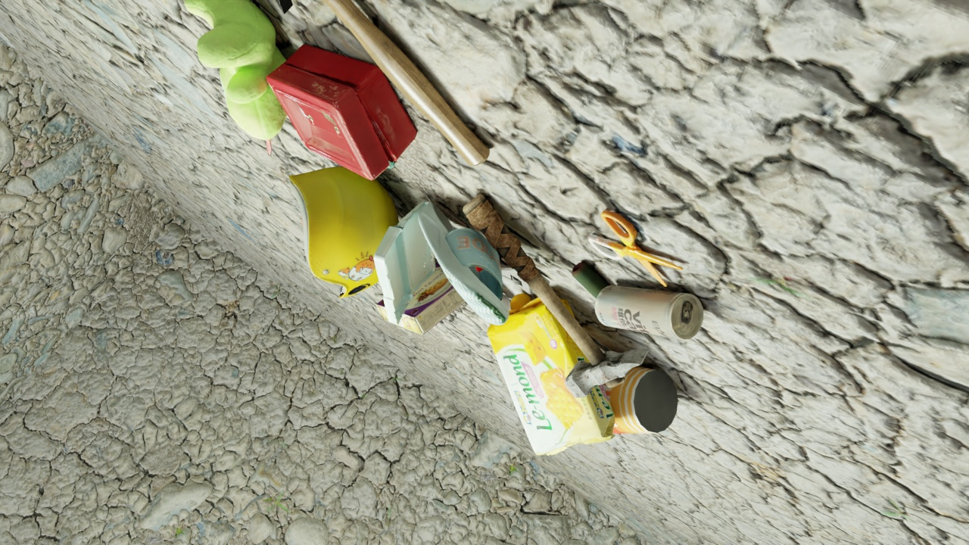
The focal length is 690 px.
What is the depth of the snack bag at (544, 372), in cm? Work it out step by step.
Edges: (515, 296), (579, 444)
Real span across the line of sight ≈ 25.0 cm
Apparent span = √((579 − 515)² + (444 − 296)²) = 161 px
Distance from the camera = focal length × real span ÷ apparent span = 690 × 25.0 ÷ 161 = 107.1 cm
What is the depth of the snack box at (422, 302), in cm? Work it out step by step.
Edges: (383, 318), (444, 274)
Real span across the line of sight ≈ 13.7 cm
Apparent span = √((444 − 383)² + (318 − 274)²) = 75 px
Distance from the camera = focal length × real span ÷ apparent span = 690 × 13.7 ÷ 75 = 126.0 cm
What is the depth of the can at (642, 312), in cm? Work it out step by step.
Edges: (594, 306), (703, 318)
Real span across the line of sight ≈ 13.2 cm
Apparent span = √((703 − 594)² + (318 − 306)²) = 110 px
Distance from the camera = focal length × real span ÷ apparent span = 690 × 13.2 ÷ 110 = 82.8 cm
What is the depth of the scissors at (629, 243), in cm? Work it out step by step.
Edges: (607, 209), (678, 270)
Real span across the line of sight ≈ 10.6 cm
Apparent span = √((678 − 607)² + (270 − 209)²) = 94 px
Distance from the camera = focal length × real span ÷ apparent span = 690 × 10.6 ÷ 94 = 77.8 cm
